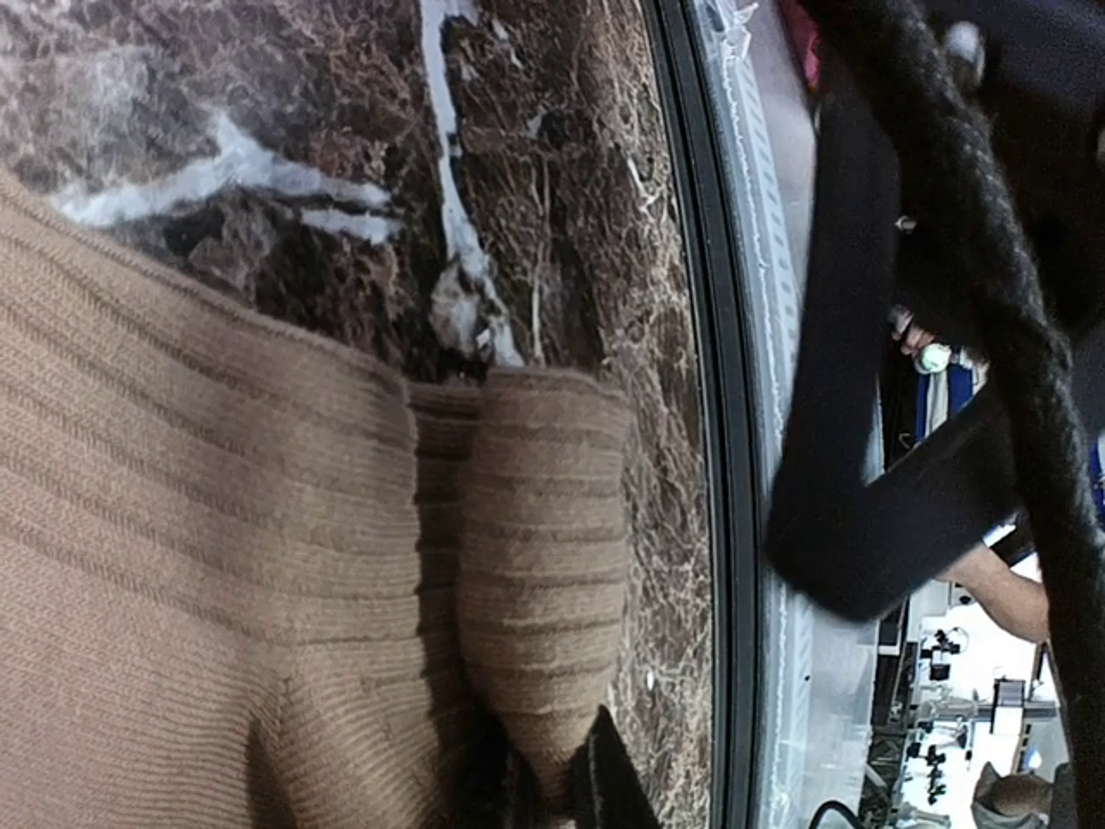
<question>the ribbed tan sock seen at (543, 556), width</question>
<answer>0.024 m</answer>
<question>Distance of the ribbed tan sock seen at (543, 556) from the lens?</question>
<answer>0.078 m</answer>
